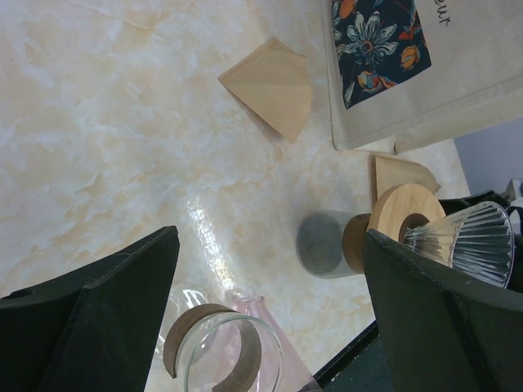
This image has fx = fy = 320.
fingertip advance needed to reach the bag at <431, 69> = 0.251 metres
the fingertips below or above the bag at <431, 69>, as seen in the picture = Below
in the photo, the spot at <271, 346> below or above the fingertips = Below
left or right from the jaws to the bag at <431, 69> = Right
